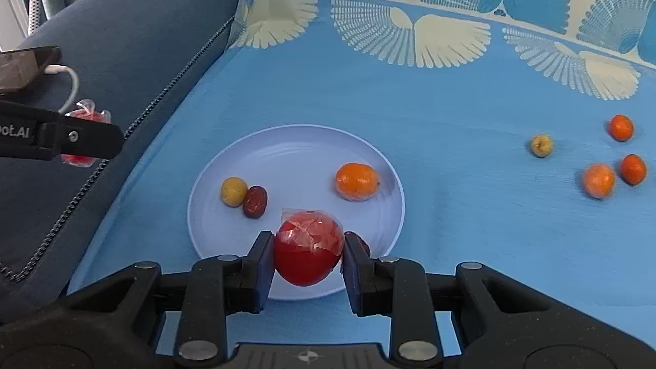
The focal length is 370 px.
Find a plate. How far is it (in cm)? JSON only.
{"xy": [294, 161], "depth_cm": 39.2}
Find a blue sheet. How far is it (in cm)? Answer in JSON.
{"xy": [480, 185], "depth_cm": 35.9}
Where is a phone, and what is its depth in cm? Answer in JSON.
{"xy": [6, 73], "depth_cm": 27.3}
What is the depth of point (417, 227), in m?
0.33
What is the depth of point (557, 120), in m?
0.41
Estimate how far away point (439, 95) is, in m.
0.47
